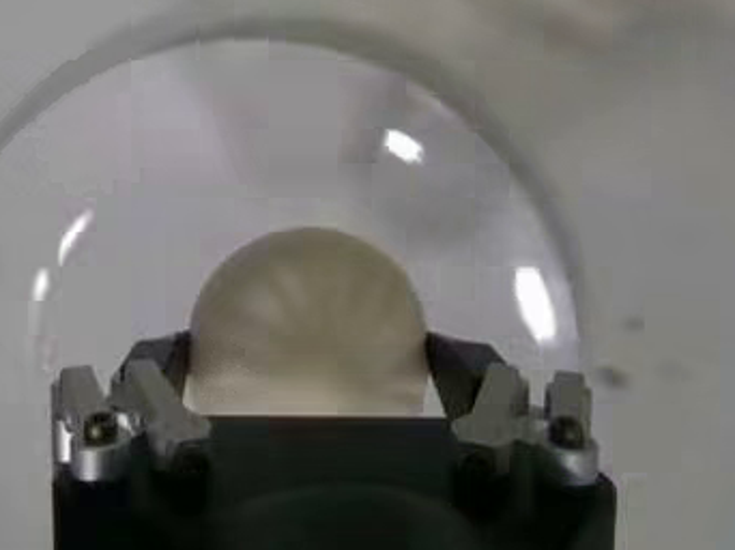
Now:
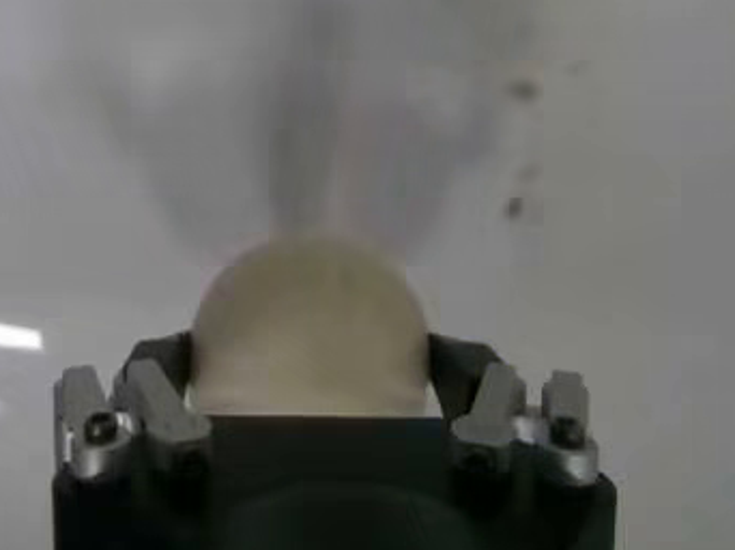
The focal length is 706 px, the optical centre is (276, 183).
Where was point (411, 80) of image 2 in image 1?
[521, 341]
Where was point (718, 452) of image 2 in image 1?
out of view
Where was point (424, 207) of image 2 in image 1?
hidden
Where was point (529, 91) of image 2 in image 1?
[617, 378]
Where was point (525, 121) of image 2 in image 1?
[604, 402]
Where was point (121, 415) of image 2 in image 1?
on the gripper
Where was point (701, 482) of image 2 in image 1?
out of view
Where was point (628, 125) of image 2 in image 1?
[693, 438]
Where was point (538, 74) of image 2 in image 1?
[630, 366]
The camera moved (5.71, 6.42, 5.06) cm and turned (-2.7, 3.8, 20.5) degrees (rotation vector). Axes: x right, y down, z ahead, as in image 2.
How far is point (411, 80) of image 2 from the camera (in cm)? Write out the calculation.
Same point in image 1: (521, 341)
Lens distortion: small
Without the rotation = (521, 341) rotated by (2.7, -3.8, -20.5) degrees = (502, 219)
Parallax in y = 219 - 80 = 139 px
Pixels from centre = 219 - 183 = 36 px
Depth = (focal length · move down - pixels from centre · move ahead) / parallax = (706 · 6.42 - 36 · 5.06) / 139 = (4532.52 - 182.16) / 139 = 4350.36 / 139 = 31.3 cm
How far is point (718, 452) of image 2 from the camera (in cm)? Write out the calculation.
Same point in image 1: out of view, so can't triangulate
Depth ≈ 35.7 cm
